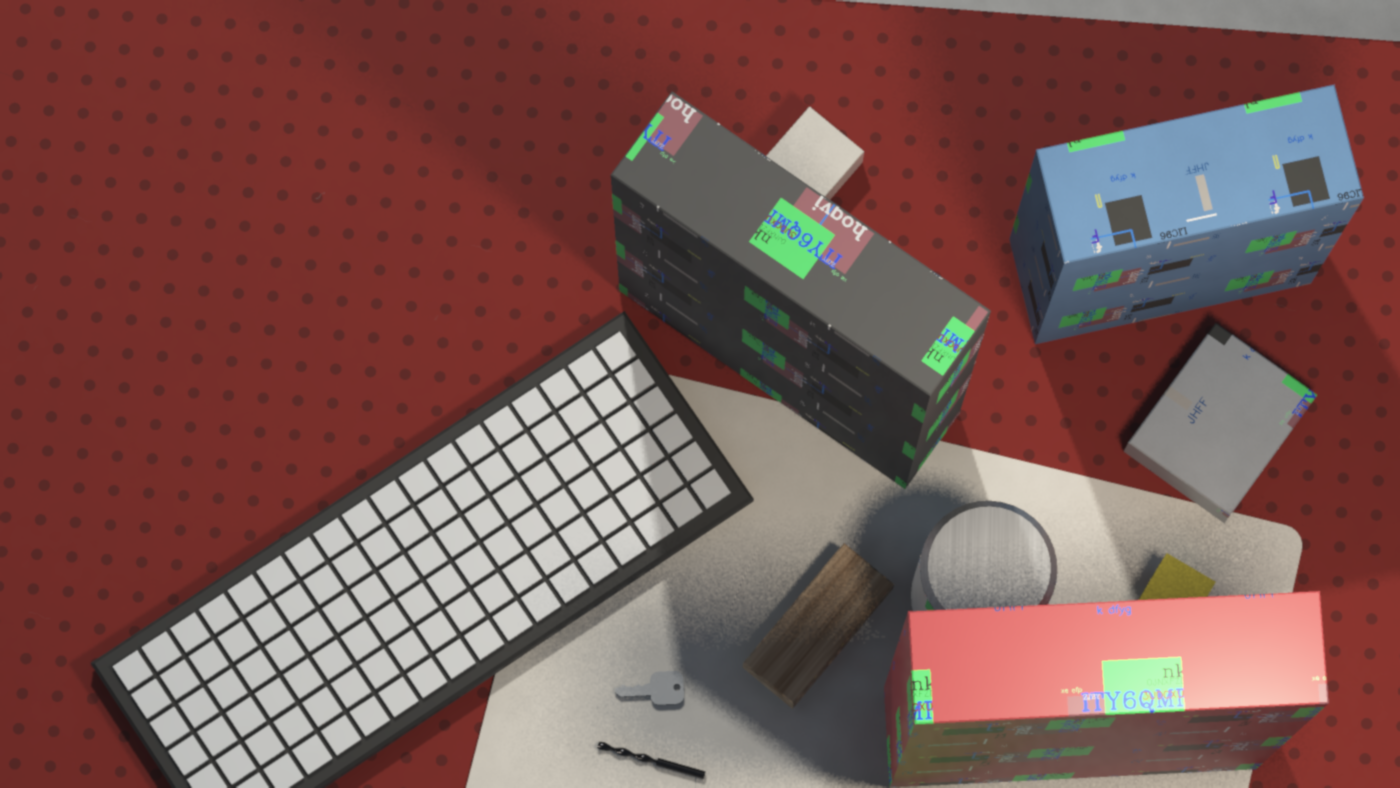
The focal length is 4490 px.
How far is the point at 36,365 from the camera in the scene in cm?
254.6

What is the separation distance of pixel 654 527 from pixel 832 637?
117 millimetres

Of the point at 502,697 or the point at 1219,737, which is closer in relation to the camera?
the point at 1219,737

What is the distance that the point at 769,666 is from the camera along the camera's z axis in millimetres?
2490

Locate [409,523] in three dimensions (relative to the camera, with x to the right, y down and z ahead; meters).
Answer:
(-0.162, 0.072, 2.509)

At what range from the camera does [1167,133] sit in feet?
7.736

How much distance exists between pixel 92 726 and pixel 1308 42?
2.605 ft

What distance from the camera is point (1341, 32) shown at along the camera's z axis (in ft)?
11.696

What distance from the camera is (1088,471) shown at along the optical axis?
2535mm

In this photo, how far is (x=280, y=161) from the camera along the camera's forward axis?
8.428 feet

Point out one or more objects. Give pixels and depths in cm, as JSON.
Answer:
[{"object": "can", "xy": [985, 560], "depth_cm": 241.2}, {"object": "box", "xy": [792, 290], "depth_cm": 227.2}]

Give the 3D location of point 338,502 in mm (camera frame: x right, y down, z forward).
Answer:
(-202, 61, 2515)

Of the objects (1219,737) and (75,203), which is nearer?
(1219,737)

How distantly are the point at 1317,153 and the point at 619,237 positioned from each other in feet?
1.227

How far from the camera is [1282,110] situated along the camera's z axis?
7.744ft

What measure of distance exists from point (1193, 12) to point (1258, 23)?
52 millimetres

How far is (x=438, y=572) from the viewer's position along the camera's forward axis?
8.216 feet

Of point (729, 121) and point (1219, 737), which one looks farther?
point (729, 121)
